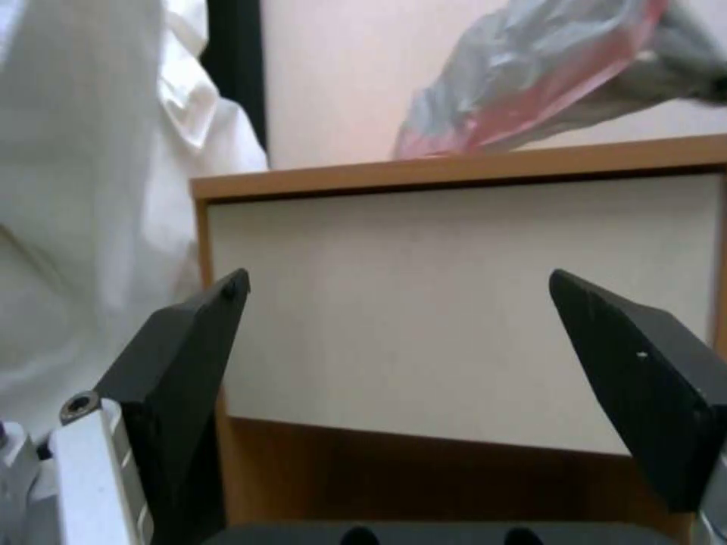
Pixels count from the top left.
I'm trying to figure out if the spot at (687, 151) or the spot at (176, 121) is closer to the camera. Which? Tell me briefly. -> the spot at (687, 151)
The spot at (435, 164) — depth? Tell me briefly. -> Estimated at 0.240 m.
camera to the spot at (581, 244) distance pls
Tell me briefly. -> Close to 0.238 m.
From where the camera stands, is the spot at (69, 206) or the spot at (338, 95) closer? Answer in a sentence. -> It looks like the spot at (69, 206) is nearer.
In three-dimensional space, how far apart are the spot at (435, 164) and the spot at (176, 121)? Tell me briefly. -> Around 0.295 m, point to point.
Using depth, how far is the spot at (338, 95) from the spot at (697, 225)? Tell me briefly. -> 0.483 m or so.
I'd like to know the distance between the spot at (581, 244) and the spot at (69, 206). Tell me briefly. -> Approximately 0.287 m.
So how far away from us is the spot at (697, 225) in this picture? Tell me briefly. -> Maybe 0.222 m.
